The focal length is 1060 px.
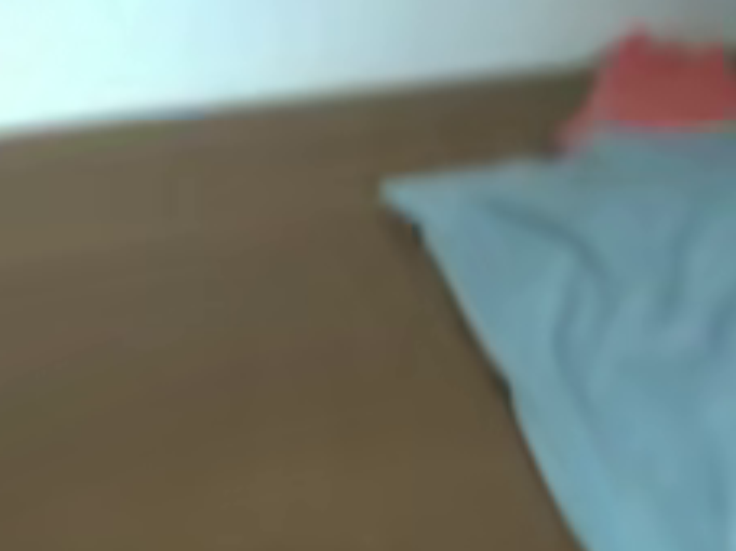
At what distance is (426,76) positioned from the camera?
734 mm

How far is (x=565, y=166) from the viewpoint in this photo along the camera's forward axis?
0.628 m

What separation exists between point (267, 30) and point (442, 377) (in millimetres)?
300

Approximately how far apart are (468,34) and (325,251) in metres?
0.226

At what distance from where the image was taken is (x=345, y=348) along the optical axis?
20.22 inches

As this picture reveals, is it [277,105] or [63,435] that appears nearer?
[63,435]

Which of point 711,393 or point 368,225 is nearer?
point 711,393

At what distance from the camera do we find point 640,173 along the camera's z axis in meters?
0.609

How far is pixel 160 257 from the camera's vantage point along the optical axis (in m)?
0.574

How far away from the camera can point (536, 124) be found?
0.683 meters

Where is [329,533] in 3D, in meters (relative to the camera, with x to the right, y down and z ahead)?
(-0.017, 0.103, 0.423)

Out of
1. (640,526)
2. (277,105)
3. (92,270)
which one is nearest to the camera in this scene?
(640,526)

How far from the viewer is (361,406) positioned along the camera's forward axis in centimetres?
48.0

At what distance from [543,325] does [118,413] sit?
0.203m

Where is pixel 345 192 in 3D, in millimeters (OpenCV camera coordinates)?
(-16, -48, 624)

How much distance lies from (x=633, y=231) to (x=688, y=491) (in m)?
0.171

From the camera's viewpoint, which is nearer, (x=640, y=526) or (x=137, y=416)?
(x=640, y=526)

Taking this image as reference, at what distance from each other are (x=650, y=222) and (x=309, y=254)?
0.174 metres

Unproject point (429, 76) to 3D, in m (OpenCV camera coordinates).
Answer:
(0.039, -0.136, 0.735)

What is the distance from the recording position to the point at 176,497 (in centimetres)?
43.5

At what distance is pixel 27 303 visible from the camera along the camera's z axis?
0.542 meters

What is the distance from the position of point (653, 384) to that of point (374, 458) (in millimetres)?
124

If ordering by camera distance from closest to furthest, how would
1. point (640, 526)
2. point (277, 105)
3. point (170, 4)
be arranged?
1. point (640, 526)
2. point (170, 4)
3. point (277, 105)
